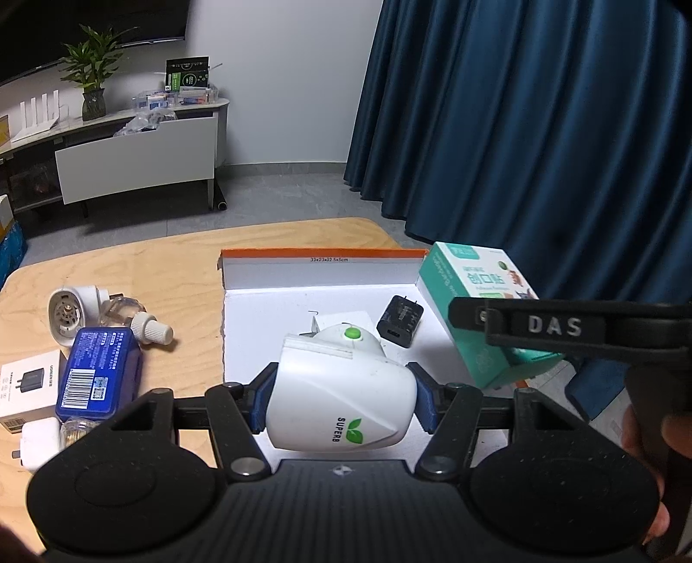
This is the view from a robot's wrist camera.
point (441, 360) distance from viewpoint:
0.289 metres
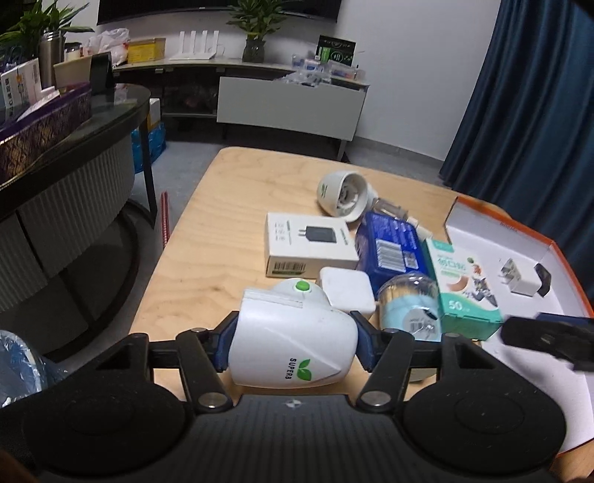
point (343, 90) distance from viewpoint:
0.935 metres
